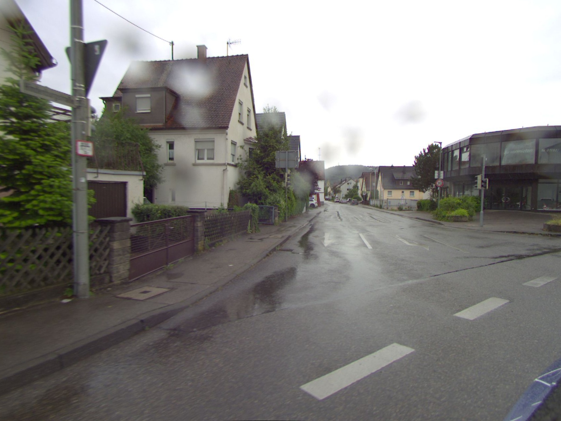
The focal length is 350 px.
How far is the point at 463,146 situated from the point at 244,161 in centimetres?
2726

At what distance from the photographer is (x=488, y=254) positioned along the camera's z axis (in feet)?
33.7

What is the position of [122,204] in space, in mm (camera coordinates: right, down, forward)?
(-4773, -189, 10283)

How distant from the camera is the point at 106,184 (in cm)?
981

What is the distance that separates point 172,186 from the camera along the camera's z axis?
69.2ft

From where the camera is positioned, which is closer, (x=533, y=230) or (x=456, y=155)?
(x=533, y=230)

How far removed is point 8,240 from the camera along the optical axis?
4.86 m

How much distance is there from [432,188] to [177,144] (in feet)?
121

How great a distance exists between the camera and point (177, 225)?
959cm

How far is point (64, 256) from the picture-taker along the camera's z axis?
4756 millimetres

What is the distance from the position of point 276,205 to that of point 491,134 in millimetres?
24555

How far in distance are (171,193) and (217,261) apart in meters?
14.6

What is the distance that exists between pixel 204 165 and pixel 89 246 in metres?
15.9

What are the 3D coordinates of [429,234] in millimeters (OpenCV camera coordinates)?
(6102, 963, 14587)

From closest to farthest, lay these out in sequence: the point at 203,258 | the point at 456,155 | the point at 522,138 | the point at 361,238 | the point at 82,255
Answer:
1. the point at 82,255
2. the point at 203,258
3. the point at 361,238
4. the point at 522,138
5. the point at 456,155

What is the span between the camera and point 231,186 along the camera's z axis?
838 inches

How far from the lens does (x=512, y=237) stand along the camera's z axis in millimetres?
15388

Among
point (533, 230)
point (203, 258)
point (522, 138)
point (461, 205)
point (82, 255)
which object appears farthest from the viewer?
point (522, 138)

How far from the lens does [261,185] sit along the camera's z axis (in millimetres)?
20776

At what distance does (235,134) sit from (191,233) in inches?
550

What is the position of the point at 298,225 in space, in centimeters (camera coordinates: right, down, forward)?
(101, 78, 1944)

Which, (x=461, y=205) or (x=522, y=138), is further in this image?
(x=522, y=138)

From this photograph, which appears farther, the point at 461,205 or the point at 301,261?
the point at 461,205
